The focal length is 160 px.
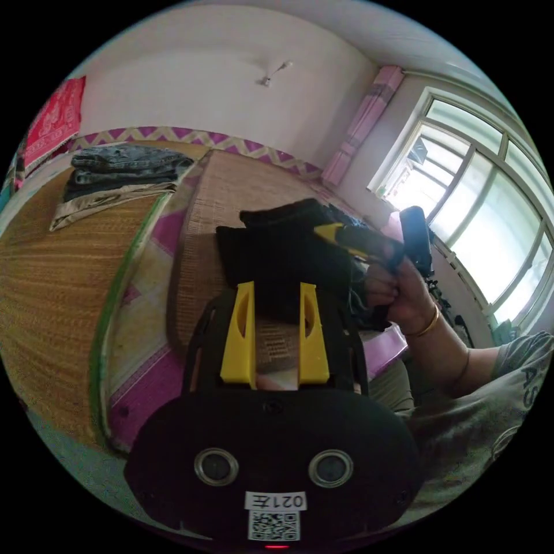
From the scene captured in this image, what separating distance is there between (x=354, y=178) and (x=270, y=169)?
1.14 metres

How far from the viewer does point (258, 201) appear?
2.236 feet

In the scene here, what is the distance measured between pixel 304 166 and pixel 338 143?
662mm

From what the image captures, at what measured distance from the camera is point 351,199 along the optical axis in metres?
1.87

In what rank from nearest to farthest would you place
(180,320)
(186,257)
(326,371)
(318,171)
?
(326,371), (180,320), (186,257), (318,171)

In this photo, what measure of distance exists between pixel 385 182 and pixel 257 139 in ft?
5.56

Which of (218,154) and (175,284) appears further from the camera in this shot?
(218,154)

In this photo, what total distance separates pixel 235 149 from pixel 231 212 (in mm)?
1853

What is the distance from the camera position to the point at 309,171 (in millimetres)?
2135

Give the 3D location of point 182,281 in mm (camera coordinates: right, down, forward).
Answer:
(-179, -1, 273)

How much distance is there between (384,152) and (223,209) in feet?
7.15

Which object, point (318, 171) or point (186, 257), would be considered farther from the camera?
point (318, 171)

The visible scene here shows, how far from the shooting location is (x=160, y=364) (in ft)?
0.59

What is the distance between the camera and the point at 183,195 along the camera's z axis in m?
0.49

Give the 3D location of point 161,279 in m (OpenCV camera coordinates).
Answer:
(-0.230, -0.004, 0.269)

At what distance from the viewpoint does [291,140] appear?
1.71 meters

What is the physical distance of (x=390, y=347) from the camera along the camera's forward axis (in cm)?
40.9

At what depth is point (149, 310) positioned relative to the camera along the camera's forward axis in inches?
8.79

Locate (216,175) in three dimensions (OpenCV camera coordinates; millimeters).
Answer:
(-342, -579, 736)

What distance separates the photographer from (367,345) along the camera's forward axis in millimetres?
370

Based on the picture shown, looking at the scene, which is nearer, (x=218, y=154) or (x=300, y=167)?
(x=218, y=154)

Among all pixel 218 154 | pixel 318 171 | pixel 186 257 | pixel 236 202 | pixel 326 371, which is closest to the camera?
pixel 326 371

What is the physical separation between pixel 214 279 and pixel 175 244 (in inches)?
5.92
